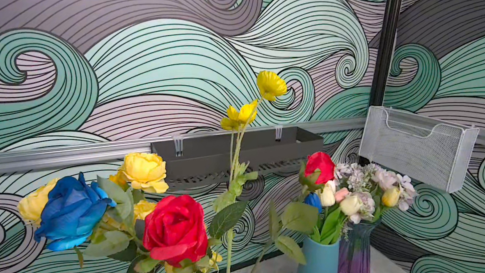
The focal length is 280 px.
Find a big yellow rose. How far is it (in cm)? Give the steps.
Position in the image: (143, 168)
Edges: (122, 171), (165, 173)
Size in the image = √((165 − 122)² + (173 − 171)²) = 43 px
Actual size ≈ 5.2 cm
Distance = focal length × actual size ÷ size in the image = 280 × 5.2 ÷ 43 = 33.9 cm
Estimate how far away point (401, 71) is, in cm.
83.5
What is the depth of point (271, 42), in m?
0.70
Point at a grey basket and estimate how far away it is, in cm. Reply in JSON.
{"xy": [422, 146], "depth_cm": 72.2}
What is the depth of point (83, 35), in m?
0.52
